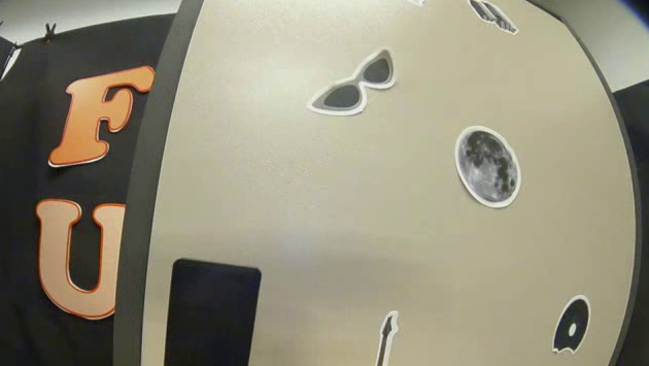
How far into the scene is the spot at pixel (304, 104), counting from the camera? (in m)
approximately 0.153 meters

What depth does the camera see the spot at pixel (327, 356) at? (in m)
approximately 0.126 meters

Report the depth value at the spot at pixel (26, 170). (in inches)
approximately 24.5 inches

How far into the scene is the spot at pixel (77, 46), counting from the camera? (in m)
approximately 0.727 meters

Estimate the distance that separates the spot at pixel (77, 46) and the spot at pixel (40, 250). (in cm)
approximately 68.3 centimeters

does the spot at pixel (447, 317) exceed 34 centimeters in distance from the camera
nope

